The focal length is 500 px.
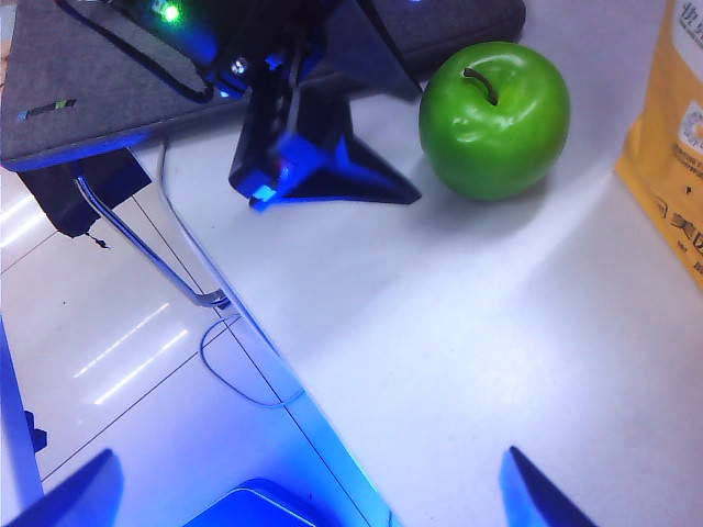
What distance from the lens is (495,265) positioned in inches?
11.31

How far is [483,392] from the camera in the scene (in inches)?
10.16

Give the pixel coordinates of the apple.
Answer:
[494, 122]

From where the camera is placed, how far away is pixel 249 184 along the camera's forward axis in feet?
0.616

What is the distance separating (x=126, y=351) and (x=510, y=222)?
1.114 metres

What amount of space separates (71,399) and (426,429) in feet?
3.812

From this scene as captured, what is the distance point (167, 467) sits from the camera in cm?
104.7

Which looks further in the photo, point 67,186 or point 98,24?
point 67,186

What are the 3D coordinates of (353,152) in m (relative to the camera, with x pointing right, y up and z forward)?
(-0.002, 0.049, 0.222)

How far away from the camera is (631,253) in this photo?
0.274 meters

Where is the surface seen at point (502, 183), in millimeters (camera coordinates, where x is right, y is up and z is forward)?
(76, 41, 264)

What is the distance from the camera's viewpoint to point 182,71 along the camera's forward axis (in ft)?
1.248

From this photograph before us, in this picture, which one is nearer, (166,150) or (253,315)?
(253,315)

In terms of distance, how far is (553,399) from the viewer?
25.0 cm

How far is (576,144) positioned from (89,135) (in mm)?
339

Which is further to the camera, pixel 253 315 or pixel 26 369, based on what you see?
pixel 26 369

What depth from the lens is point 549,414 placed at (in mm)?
247

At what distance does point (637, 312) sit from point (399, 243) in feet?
0.438
